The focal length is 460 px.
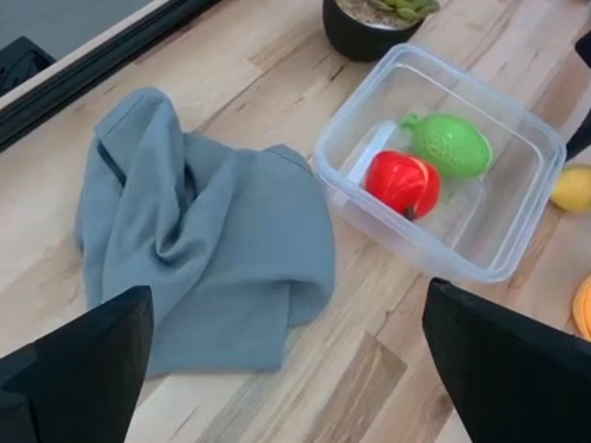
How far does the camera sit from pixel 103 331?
7.6 centimetres

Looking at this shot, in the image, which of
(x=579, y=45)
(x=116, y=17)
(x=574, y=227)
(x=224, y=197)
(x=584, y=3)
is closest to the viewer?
(x=224, y=197)

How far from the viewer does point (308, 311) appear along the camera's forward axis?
0.344 meters

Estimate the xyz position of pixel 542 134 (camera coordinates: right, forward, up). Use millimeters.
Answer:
(205, 406, 73)

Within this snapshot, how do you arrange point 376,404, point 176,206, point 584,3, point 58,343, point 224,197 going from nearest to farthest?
point 58,343
point 176,206
point 224,197
point 376,404
point 584,3

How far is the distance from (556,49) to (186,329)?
1.780ft

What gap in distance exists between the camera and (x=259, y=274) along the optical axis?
12.12 inches

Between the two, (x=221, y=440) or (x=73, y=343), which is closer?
(x=73, y=343)

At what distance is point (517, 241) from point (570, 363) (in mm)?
303

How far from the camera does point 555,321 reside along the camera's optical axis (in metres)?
0.411

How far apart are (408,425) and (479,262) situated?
0.464 ft

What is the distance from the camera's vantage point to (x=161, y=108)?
323 millimetres

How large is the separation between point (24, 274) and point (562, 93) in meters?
0.573

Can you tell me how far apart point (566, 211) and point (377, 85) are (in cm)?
22.8

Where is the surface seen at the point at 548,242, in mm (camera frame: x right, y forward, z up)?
(230, 445, -19)

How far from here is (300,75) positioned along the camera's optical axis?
1.516 feet

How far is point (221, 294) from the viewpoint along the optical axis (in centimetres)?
30.3

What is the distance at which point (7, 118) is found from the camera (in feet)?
1.148

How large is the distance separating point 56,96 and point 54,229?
0.402 ft

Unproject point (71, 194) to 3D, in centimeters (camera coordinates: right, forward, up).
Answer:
(-18.1, 34.9, 2.2)

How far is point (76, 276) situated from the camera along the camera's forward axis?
0.324 meters

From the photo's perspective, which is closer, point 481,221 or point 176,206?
point 176,206

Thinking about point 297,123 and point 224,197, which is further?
point 297,123
